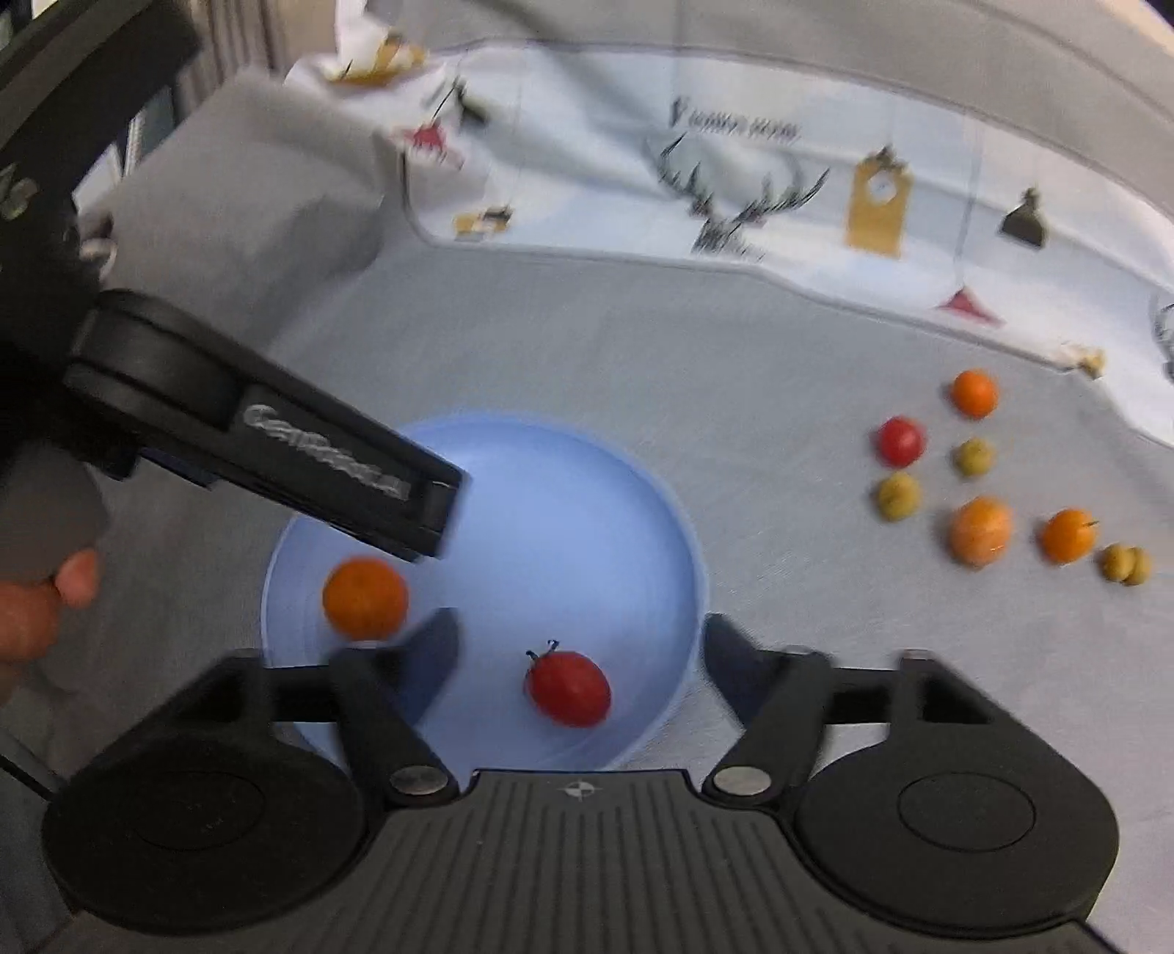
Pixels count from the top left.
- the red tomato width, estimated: 3 cm
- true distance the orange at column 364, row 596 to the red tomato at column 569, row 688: 9 cm
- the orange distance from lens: 21 cm
